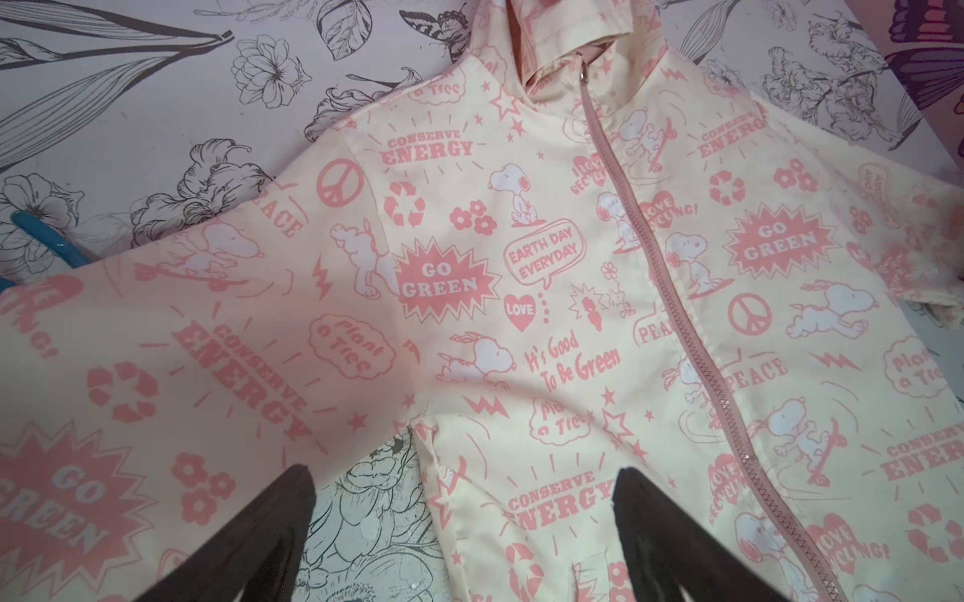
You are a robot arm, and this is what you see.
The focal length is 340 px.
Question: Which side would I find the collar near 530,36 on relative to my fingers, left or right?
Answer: Right

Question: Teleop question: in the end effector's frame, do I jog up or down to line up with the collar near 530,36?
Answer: Up

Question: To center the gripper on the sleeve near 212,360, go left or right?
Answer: Left

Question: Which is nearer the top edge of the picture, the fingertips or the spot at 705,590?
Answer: The fingertips

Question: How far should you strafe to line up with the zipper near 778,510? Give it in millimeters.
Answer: 223 mm to the right

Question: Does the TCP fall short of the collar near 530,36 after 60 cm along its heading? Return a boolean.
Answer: False

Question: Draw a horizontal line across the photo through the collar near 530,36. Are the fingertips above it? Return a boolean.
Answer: False

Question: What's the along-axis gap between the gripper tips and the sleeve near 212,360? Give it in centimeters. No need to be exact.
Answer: 6 cm

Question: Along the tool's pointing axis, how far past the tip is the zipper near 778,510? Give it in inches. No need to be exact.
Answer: 3 in

